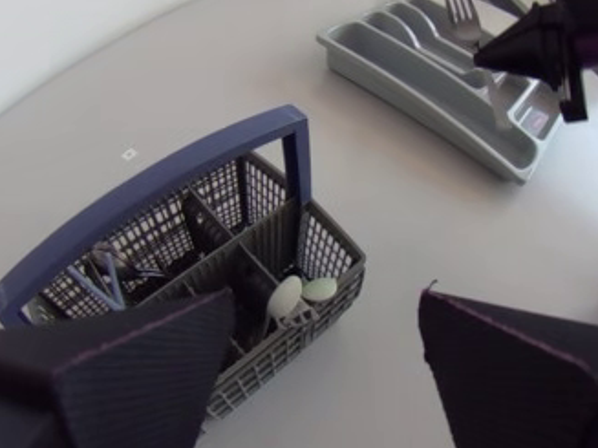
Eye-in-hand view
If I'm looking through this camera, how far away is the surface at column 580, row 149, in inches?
21.3 inches
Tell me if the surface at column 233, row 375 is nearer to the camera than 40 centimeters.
Yes
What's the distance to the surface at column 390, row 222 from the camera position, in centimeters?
45.0 centimeters
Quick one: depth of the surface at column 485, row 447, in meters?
0.067 meters
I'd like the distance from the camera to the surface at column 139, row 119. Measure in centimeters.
52.6 centimeters
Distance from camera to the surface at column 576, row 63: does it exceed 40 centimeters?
No
